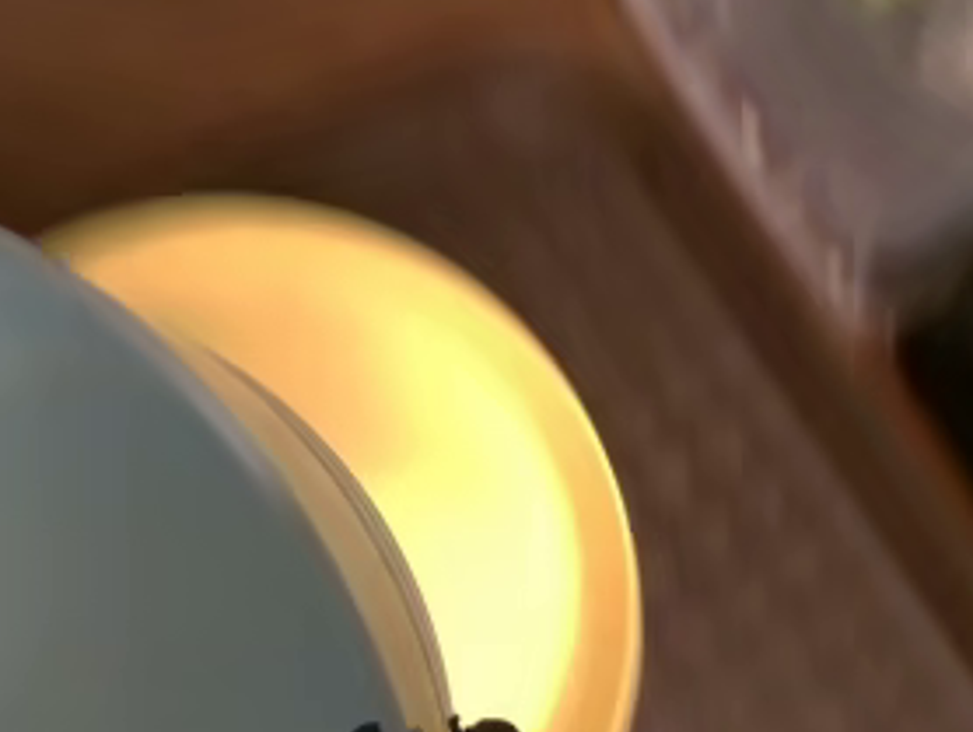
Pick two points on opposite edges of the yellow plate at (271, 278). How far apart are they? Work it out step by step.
True span ≈ 16.2 cm
Edges: (206, 197), (636, 685)
Span in the image = √((636 - 206)² + (685 - 197)²) = 650 px
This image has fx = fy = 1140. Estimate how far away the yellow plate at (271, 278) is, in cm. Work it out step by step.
Distance = focal length × true span / span in the image = 1140 × 16.2 / 650 = 28.4 cm
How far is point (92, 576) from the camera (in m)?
0.12
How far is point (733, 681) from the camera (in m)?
0.28
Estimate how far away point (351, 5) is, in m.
0.33
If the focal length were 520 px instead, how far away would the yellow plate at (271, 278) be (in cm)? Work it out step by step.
Distance = focal length × true span / span in the image = 520 × 16.2 / 650 = 13.0 cm
